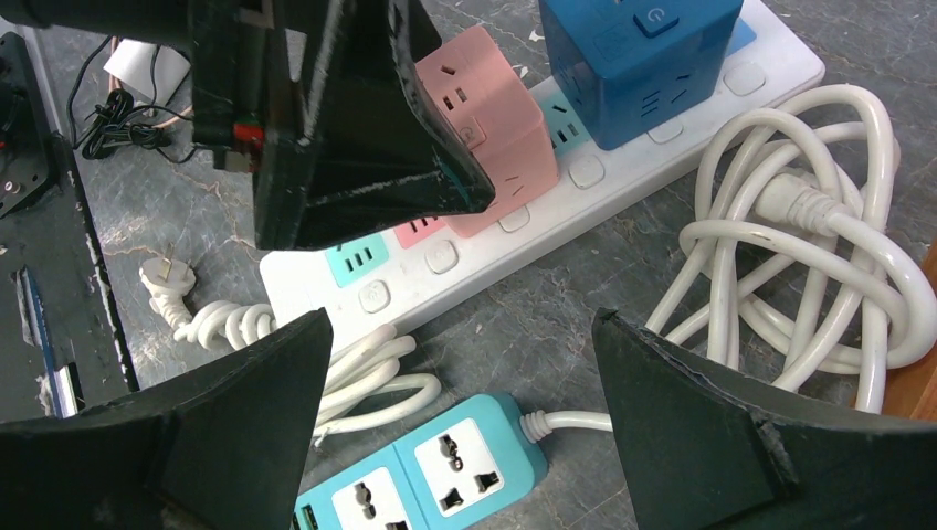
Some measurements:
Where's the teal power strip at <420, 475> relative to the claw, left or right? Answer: left
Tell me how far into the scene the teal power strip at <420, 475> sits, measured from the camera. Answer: 8.7 in
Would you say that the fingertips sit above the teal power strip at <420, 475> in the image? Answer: yes
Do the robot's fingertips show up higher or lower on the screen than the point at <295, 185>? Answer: lower
